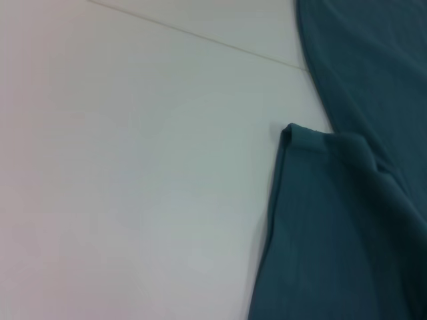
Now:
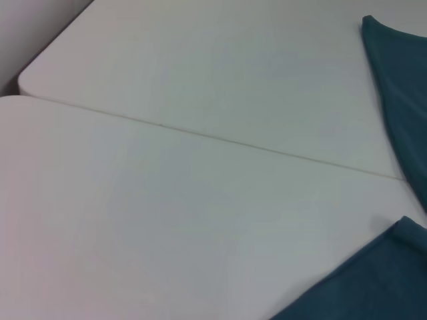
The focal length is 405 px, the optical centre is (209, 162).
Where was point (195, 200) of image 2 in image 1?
[100, 73]
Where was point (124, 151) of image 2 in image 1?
[20, 15]
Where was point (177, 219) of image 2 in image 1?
[79, 89]
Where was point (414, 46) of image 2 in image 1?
out of view
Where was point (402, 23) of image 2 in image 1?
out of view
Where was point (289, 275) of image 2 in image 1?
[190, 147]
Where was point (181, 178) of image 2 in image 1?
[84, 50]
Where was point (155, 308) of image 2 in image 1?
[53, 170]
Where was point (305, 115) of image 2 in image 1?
[221, 0]
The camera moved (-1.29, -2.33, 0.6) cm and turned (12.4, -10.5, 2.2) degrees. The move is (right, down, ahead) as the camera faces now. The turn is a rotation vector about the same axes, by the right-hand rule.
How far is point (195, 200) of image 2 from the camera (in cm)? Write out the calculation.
In image 1: (100, 73)
Lens distortion: small
Without the rotation = (100, 73) rotated by (-12.4, 10.5, -2.2) degrees = (177, 166)
Parallax in y = 166 − 200 = -34 px
Pixels from centre = 166 − 162 = 4 px
Depth = (focal length × move down − pixels from centre × move ahead) ÷ parallax = (405 × (-2.33) − 4 × 0.6) ÷ (-34) = (-943.65 − 2.4) ÷ (-34) = -946.05 ÷ (-34) = 27.8 cm
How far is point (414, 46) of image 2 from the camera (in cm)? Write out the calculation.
In image 1: out of view, so can't triangulate
Depth by eye ≈ 55.4 cm
